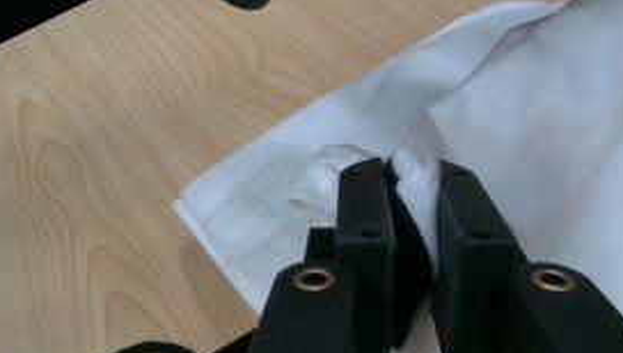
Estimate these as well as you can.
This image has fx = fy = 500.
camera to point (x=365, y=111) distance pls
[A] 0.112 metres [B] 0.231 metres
[B]
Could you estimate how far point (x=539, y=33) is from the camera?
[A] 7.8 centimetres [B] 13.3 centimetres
[B]
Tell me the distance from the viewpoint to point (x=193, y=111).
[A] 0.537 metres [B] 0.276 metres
[B]
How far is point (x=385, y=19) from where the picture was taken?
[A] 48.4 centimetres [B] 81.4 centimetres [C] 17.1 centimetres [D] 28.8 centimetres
[D]
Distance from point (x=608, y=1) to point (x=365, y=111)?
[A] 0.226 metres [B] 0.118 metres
[B]
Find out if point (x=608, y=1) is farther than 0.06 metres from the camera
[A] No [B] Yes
[B]
